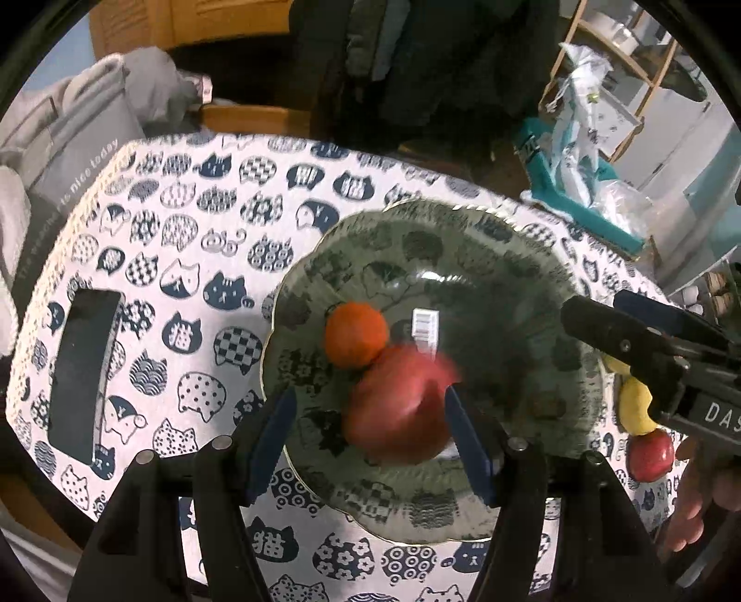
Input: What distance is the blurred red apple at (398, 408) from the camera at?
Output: 5.4 in.
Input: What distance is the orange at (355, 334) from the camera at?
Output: 6.7 in.
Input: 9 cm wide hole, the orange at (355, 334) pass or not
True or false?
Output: True.
